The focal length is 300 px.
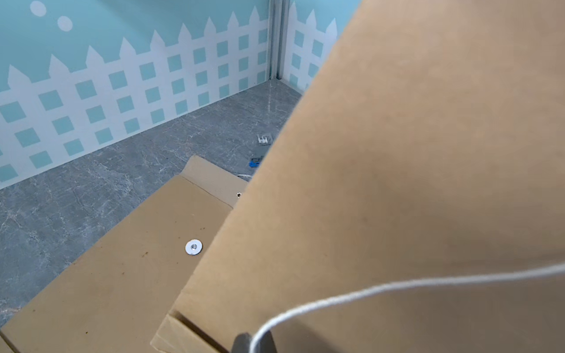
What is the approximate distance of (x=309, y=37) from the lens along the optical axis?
705 mm

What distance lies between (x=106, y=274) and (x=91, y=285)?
0.067 ft

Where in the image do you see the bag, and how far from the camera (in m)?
(477, 139), 0.066 m

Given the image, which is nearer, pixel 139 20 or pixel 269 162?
pixel 269 162

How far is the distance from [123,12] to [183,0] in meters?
0.117

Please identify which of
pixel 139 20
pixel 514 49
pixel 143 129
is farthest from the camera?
pixel 143 129

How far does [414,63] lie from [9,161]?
2.191 ft

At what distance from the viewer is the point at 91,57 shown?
1.636ft

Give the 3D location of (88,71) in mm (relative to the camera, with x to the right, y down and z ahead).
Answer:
(-349, -175, 506)

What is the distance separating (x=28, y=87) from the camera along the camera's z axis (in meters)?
0.453

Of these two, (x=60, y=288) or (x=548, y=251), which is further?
(x=60, y=288)

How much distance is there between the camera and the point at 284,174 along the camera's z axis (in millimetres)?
86

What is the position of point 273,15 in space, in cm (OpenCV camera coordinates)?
(-2.8, -35.3, 72.1)

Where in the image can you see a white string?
(431,282)

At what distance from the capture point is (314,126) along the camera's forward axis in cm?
7.7

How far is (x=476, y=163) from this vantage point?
68 mm

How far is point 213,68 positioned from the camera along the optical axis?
0.687 meters

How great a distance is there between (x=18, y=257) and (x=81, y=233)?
83mm

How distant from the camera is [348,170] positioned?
0.079 meters
